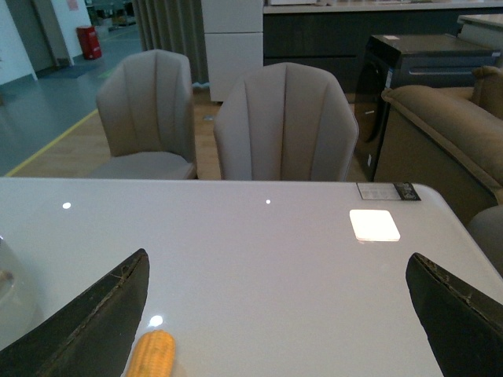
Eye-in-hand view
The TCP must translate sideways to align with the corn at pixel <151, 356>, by 12.9cm to the left.
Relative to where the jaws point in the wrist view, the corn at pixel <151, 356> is 28.6cm down.
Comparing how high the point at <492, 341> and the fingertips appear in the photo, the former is lower.
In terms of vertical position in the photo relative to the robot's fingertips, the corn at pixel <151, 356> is further down.
